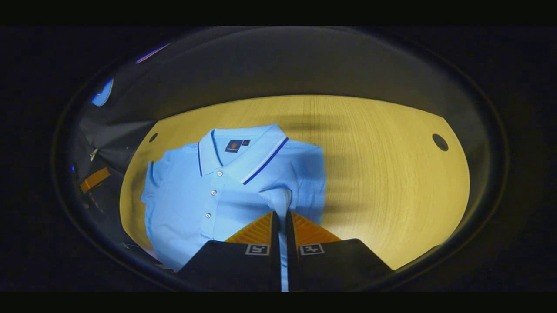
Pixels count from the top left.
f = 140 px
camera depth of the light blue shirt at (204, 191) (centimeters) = 20.9
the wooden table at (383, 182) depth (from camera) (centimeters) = 15.6
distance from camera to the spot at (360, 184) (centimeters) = 16.4
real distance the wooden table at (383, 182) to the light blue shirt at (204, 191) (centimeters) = 28.2
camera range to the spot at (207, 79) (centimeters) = 24.6
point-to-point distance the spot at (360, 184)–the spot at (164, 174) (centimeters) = 39.5
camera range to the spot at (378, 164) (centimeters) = 17.0
